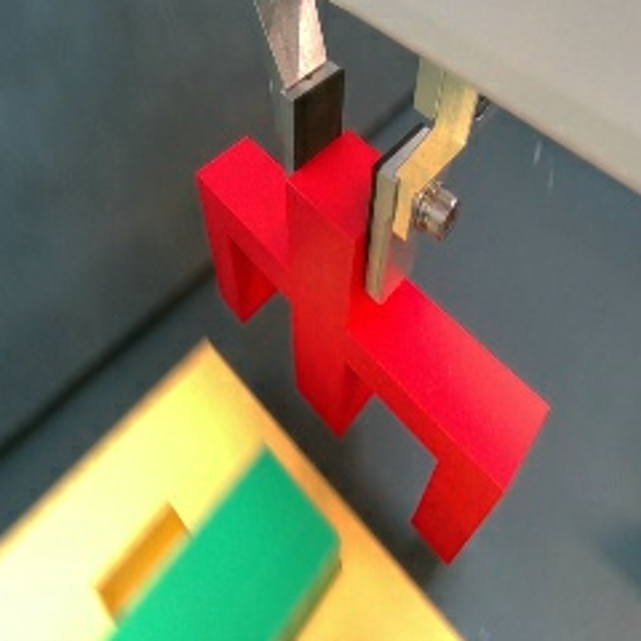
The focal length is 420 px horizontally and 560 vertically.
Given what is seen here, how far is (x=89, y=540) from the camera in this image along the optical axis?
0.159m

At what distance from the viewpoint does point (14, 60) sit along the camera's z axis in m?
0.231

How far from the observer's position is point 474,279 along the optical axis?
0.296 m

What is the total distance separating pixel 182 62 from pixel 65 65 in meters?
0.070

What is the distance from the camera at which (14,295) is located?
0.759ft

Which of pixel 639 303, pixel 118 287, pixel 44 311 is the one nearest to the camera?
pixel 44 311

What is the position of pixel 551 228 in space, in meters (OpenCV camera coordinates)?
(0.179, -0.053, 0.321)

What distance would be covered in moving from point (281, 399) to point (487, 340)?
13.5cm

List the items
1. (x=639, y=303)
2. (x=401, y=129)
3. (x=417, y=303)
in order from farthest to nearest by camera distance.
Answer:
1. (x=401, y=129)
2. (x=639, y=303)
3. (x=417, y=303)

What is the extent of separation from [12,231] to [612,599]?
0.342 metres

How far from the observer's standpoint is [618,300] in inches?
11.28

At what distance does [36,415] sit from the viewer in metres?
0.238

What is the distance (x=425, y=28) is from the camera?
70mm

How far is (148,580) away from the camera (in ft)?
0.573

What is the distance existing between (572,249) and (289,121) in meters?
0.263

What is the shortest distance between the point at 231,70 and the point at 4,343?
19.5cm

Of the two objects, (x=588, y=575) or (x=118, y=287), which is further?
(x=118, y=287)

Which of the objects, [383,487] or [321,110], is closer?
[321,110]

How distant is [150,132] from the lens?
0.270m

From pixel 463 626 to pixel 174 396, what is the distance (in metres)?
0.155

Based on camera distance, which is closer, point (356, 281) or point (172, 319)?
point (356, 281)

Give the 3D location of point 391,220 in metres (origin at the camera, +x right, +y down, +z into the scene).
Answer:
(0.021, -0.022, 0.122)

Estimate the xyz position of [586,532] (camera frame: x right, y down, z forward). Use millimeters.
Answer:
(136, 82, 212)
